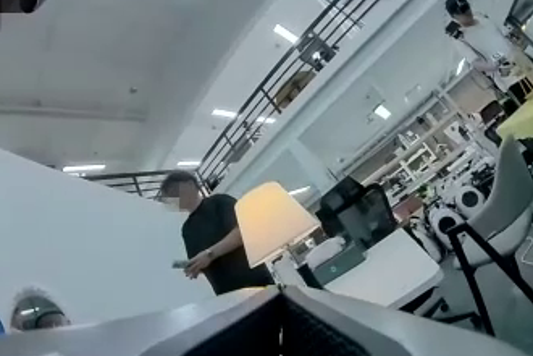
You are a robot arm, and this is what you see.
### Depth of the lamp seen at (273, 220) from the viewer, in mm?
576

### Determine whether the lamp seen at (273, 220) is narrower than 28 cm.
yes

